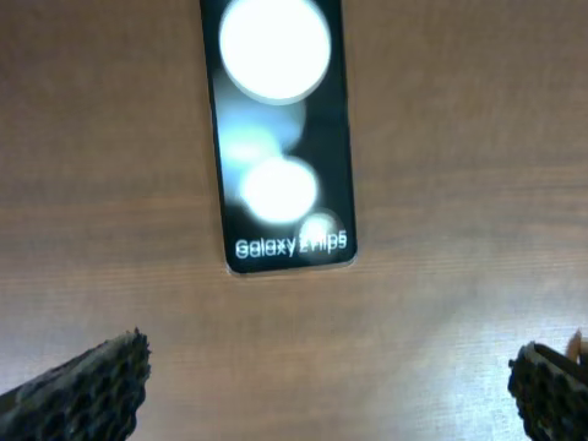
Question: to reach the phone at [273, 38] the gripper should move how much each direction in its frame
In centimetres, please. Leave out the unit. Count right and up and forward as positive.
Answer: [-3.3, 6.7, 15.2]

